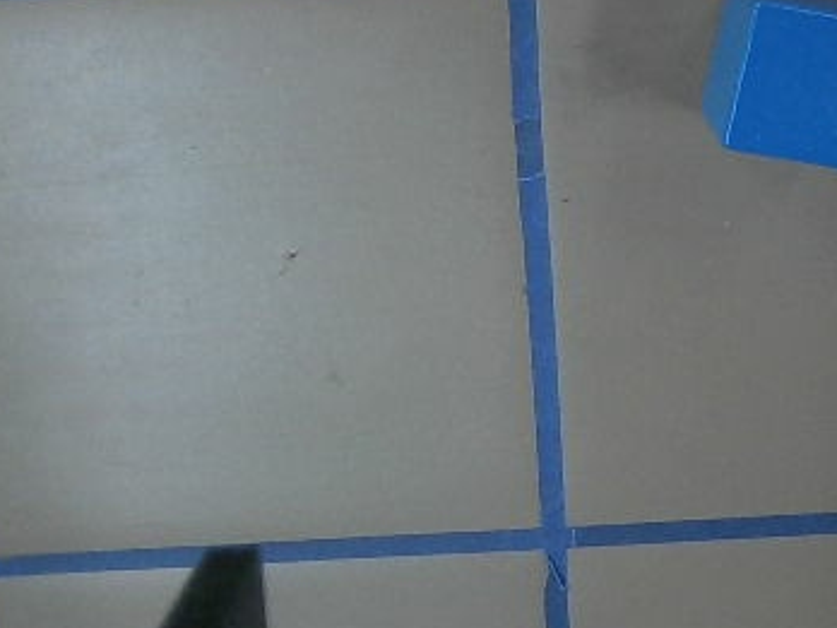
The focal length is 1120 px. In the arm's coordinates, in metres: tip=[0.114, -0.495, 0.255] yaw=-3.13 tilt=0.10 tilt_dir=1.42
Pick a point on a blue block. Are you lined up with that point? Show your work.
Blue block: pixel (802, 78)
Spot straight below the gripper: (559, 171)
Gap right in the picture ≈ 0.075 m
Gap up in the picture ≈ 0.040 m
Picture right, in the arm's axes = (cos(yaw), sin(yaw)) = (cos(-3.13), sin(-3.13)) = (-1.000, -0.012)
Picture up, in the arm's axes = (-sin(yaw), cos(yaw)) = (0.012, -1.000)
Move = gap right * picture right + gap up * picture up = 0.075 * (-1.000, -0.012) + 0.040 * (0.012, -1.000) = (-0.075, -0.041) m
New position = tip + move = (0.114, -0.495) + (-0.075, -0.041) = (0.039, -0.536) m
Length of the move = sqrt((-0.075)^2 + (-0.041)^2) = 0.085 m
Lined up (within 0.02 m)? 0.085 >= 0.02, so no
